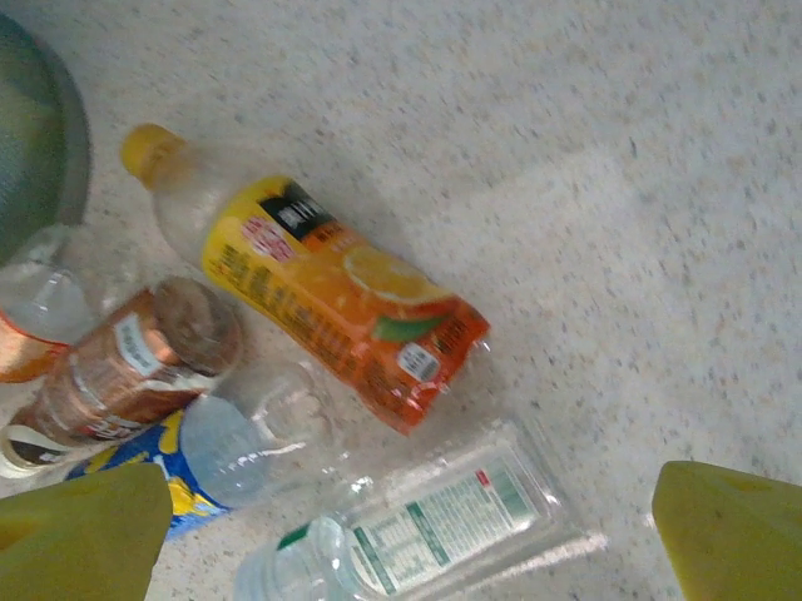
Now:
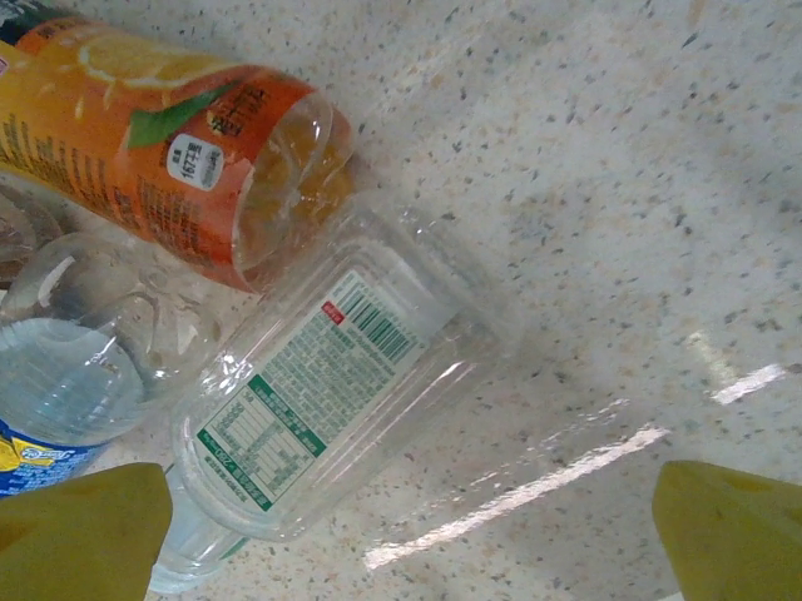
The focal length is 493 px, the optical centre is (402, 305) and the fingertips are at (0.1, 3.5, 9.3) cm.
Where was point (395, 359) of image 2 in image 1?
[514, 518]
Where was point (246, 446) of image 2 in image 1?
[389, 546]
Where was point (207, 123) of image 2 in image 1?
[432, 342]
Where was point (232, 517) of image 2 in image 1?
[360, 592]
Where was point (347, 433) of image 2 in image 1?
[468, 555]
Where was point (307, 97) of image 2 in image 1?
[485, 331]
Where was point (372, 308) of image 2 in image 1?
[509, 482]
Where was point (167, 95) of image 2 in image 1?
[402, 310]
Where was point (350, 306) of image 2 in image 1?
[495, 477]
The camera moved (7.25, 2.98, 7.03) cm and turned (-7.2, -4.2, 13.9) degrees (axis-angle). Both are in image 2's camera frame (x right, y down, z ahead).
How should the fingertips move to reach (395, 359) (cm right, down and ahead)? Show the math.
Same point in image 1: (514, 518)
Lens distortion: small
Without the rotation = (514, 518) rotated by (7.2, 4.2, -13.9) degrees = (587, 416)
Disparity in x = 587 − 395 = 192 px
Pixels from centre = 587 − 402 = 185 px
Depth = (focal length × move right − pixels from centre × move ahead) ÷ disparity = (493 × 7.25 − 185 × 7.03) ÷ 192 = (3574.25 − 1300.55) ÷ 192 = 2273.7 ÷ 192 = 11.8 cm
Right of the camera = (x − centre x) × depth ÷ focal length = (395 − 402) × 11.8 ÷ 493 = -0.2 cm
Down from the camera = (y − centre y) × depth ÷ focal length = (359 − 305) × 11.8 ÷ 493 = 1.3 cm
Offset = (right, down, depth) − fingertips = (-0.2, 1.3, 11.8) − (0.1, 3.5, 9.3) = (-0.3, -2.2, 2.5) cm
Between the fingers? no
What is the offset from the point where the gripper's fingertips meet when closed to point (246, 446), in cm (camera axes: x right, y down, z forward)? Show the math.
Same point in image 1: (389, 546)
Lens distortion: small
Without the rotation = (389, 546) rotated by (7.2, 4.2, -13.9) degrees = (473, 467)
Disparity in x = 473 − 246 = 227 px
Pixels from centre = 473 − 402 = 71 px
Depth = (focal length × move right − pixels from centre × move ahead) ÷ disparity = (493 × 7.25 − 71 × 7.03) ÷ 227 = (3574.25 − 499.13) ÷ 227 = 3075.12 ÷ 227 = 13.5 cm
Right of the camera = (x − centre x) × depth ÷ focal length = (246 − 402) × 13.5 ÷ 493 = -4.3 cm
Down from the camera = (y − centre y) × depth ÷ focal length = (446 − 305) × 13.5 ÷ 493 = 3.9 cm
Offset = (right, down, depth) − fingertips = (-4.3, 3.9, 13.5) − (0.1, 3.5, 9.3) = (-4.4, 0.4, 4.2) cm
Between the fingers? no
